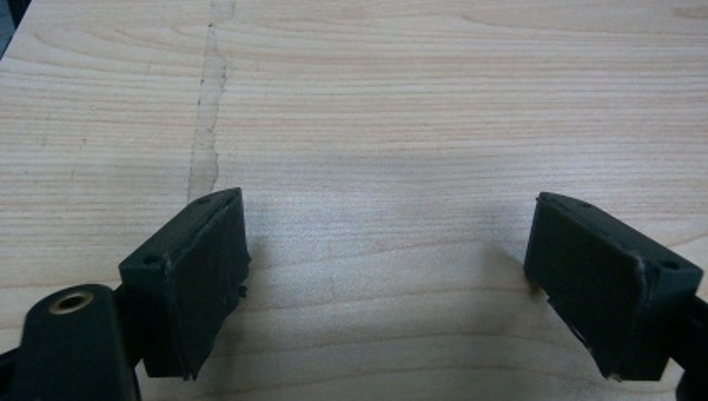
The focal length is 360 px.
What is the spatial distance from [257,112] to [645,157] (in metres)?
0.177

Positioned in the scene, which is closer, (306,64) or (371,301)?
(371,301)

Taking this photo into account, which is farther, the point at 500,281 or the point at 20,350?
the point at 500,281

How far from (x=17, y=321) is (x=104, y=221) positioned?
0.041 metres

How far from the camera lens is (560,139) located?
165 millimetres

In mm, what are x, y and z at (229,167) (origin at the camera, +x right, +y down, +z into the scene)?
(-52, -14, 152)

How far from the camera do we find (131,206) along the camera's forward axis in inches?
5.60

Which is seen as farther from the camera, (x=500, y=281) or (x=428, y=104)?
(x=428, y=104)

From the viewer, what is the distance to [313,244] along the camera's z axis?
0.139 meters

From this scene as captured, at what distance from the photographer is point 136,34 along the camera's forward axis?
18.4cm

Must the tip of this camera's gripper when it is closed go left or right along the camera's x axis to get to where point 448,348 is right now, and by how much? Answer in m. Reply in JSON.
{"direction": "right", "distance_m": 0.023}

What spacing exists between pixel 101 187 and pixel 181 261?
0.105m

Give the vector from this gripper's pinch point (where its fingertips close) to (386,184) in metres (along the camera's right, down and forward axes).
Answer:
(0.004, -0.014, 0.038)

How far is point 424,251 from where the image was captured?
13.9 cm

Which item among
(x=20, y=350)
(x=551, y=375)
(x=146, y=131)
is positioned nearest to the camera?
(x=20, y=350)

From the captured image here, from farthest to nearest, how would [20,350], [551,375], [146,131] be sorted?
[146,131]
[551,375]
[20,350]

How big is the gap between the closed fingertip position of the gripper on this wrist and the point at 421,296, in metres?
0.036

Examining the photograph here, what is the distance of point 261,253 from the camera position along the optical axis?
0.448ft

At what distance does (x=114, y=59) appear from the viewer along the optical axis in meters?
0.176

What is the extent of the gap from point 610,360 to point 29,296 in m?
0.175

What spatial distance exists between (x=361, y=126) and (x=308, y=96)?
0.030 metres

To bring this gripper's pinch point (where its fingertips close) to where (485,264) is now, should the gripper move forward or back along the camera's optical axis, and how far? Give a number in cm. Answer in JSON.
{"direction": "forward", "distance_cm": 2.4}

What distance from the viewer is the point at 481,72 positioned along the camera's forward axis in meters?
0.181

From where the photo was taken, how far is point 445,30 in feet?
0.635

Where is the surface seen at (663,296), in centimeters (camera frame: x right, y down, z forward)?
(5.7, 1.8, 6.7)

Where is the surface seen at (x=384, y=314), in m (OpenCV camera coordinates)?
(0.011, 0.040, 0.128)

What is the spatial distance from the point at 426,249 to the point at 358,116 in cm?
6.9
